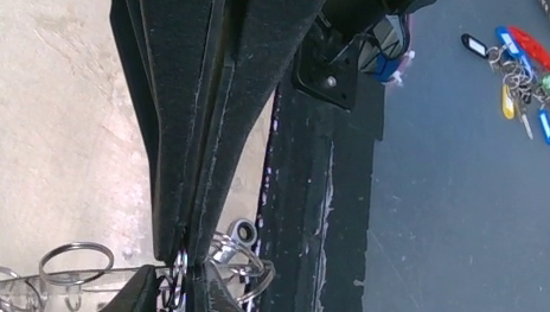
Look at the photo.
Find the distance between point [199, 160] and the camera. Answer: The depth is 11.5 centimeters.
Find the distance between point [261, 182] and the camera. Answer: The depth is 42.2 centimeters.
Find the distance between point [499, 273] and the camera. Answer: The depth is 56.9 centimeters.
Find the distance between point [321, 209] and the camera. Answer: The depth is 44.6 centimeters.
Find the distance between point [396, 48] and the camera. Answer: The depth is 53.2 centimeters.
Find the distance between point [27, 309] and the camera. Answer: The depth is 28.5 centimeters.
